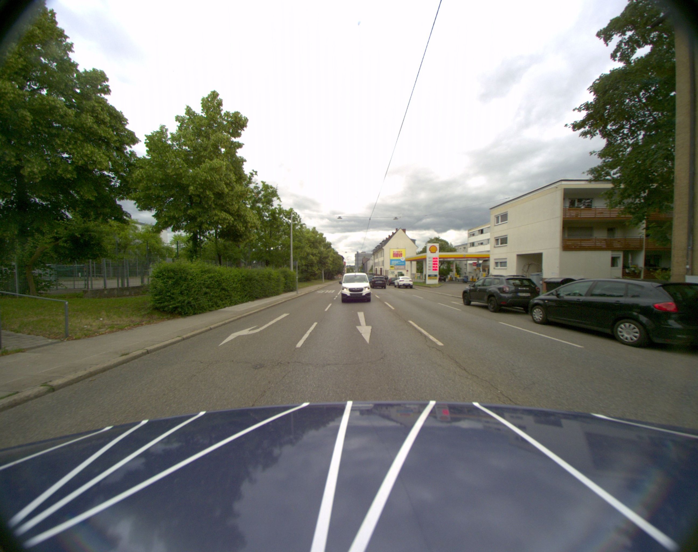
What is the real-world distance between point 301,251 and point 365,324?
3430 centimetres

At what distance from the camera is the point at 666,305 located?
5169mm

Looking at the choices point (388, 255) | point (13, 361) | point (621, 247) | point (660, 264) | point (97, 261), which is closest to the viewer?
point (13, 361)

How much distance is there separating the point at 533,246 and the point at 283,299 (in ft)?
80.9

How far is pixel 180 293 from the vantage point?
29.5 feet

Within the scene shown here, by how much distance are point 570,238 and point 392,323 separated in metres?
24.4

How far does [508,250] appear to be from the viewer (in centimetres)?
2832

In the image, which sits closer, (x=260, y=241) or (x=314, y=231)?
(x=260, y=241)

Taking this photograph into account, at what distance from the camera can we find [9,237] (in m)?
10.4

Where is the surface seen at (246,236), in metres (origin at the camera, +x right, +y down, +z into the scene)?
(-6.98, -2.81, 16.47)

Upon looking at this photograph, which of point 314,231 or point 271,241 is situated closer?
point 271,241

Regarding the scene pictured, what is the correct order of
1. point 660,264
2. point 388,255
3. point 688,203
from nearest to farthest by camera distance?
point 688,203
point 660,264
point 388,255

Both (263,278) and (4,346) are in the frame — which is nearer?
(4,346)

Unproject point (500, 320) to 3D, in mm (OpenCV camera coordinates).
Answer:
(6013, 1655, 9819)

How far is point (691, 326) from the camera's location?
4823mm

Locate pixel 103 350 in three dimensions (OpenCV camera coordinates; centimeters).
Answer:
(-559, 162, 556)

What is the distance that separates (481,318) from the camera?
32.4 feet

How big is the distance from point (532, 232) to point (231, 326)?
92.9ft

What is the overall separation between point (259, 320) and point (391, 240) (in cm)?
7139

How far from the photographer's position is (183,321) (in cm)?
885

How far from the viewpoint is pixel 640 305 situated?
18.0 ft

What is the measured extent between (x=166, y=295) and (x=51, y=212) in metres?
9.49

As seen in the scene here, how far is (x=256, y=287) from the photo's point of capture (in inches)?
603
